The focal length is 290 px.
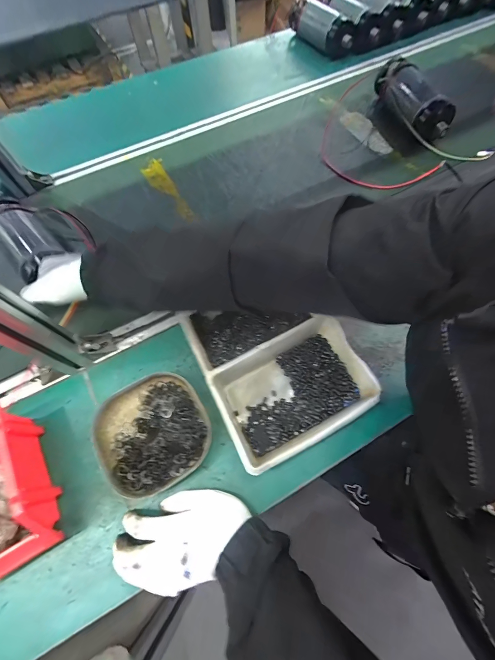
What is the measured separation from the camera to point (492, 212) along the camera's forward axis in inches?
7.32

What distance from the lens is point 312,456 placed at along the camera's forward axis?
396 mm

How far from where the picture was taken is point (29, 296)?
405 millimetres

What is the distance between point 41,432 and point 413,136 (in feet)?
2.743

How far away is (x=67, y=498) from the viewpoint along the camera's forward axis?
1.244ft

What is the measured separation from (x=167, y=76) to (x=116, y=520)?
955 mm

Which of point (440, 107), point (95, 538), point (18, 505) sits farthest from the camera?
point (440, 107)

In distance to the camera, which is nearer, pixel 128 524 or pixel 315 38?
pixel 128 524

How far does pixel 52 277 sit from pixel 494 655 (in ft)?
1.816

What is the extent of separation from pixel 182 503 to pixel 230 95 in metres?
0.933

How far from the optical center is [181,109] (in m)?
0.811

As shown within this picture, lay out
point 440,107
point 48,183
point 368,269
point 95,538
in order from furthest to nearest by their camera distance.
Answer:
point 48,183 → point 440,107 → point 95,538 → point 368,269

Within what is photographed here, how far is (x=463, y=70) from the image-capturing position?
67.7 centimetres

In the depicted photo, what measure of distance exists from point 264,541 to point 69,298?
15.19 inches

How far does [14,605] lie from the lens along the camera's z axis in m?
0.337

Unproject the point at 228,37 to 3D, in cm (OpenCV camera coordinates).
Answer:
(-12.9, -200.6, 196.2)

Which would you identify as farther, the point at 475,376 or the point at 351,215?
the point at 351,215

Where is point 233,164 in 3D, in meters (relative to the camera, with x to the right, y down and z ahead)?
(-0.031, -0.376, 0.649)

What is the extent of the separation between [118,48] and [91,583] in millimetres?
2879

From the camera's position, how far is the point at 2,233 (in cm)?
49.6

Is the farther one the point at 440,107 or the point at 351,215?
the point at 440,107

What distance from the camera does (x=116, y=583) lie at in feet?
1.127

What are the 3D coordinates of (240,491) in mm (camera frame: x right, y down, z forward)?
(-10, 214, 378)
